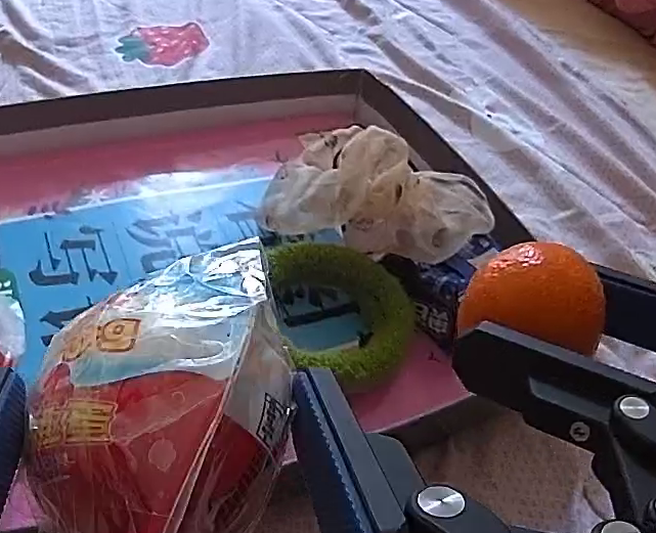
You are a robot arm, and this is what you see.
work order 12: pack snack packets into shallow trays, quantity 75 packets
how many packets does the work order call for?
75 packets
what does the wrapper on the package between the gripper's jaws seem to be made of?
it looks like clear, shiny plastic.
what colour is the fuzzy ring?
green
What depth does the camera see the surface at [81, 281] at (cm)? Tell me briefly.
About 26.0 cm.
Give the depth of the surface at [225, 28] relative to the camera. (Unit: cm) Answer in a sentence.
I'd estimate 45.4 cm.
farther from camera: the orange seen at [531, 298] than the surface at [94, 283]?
Nope.
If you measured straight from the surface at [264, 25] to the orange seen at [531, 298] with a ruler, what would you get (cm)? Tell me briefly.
approx 38.5 cm
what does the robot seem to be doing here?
picking up a packaged item
